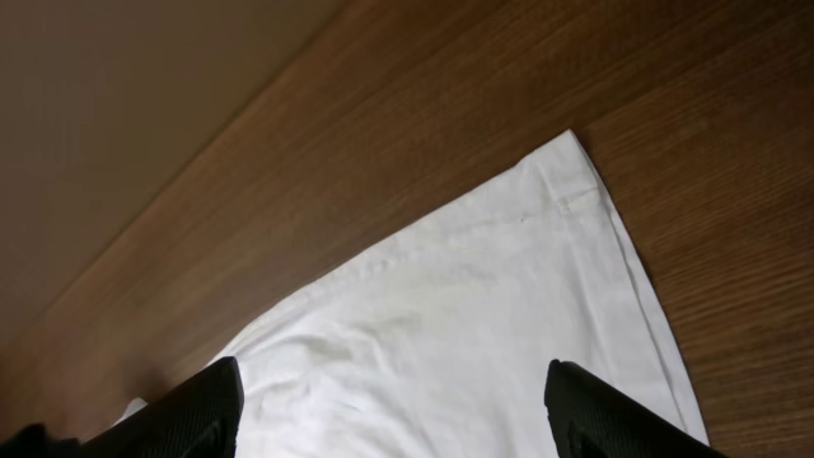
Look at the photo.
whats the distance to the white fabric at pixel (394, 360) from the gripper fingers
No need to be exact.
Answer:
~21 cm
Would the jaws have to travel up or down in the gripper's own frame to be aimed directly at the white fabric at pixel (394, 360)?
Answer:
down
